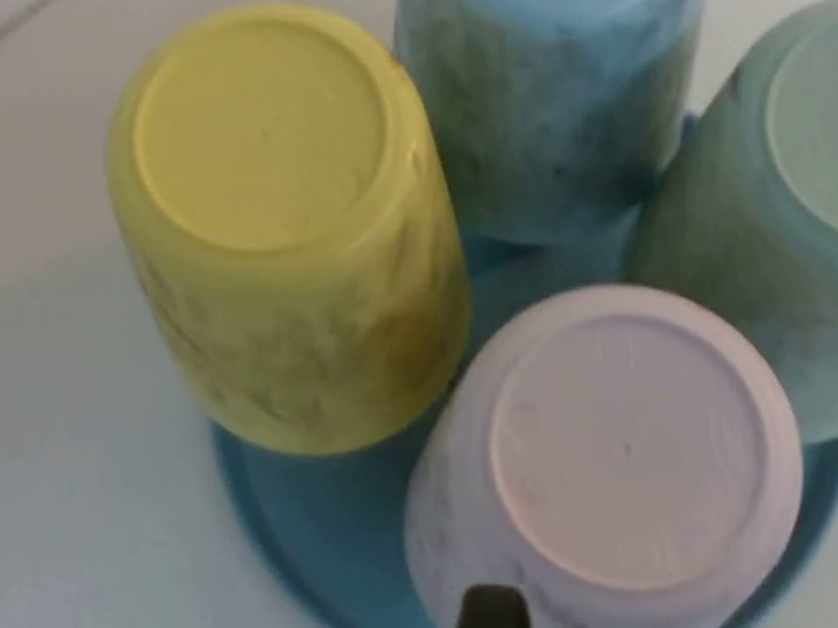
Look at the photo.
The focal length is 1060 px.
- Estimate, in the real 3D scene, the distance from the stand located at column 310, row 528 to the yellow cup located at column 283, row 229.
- About 16.6 centimeters.
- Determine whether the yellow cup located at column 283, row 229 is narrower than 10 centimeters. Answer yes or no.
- Yes.
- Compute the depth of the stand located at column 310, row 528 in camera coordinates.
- About 33.2 centimeters.
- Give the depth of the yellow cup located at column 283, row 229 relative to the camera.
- About 18.1 centimeters.
